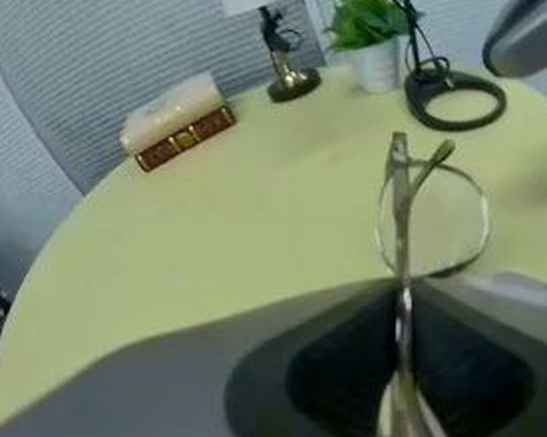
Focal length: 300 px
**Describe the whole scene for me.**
The camera looks over a pale yellow-green rounded table, with a thin metal-framed pair of glasses close to the gripper at the bottom. Toward the back are a red and gold book-like item with a cream block on it, a lamp base, a potted plant and a black stand with a ring-shaped base. Behind the table are light grey, ribbed-looking surfaces.

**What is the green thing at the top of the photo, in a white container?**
A leafy potted plant

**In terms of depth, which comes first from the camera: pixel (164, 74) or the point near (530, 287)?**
The point near (530, 287)

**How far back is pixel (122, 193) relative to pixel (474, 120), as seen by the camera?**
337 millimeters

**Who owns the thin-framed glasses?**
I can't tell from the photo who owns the glasses.

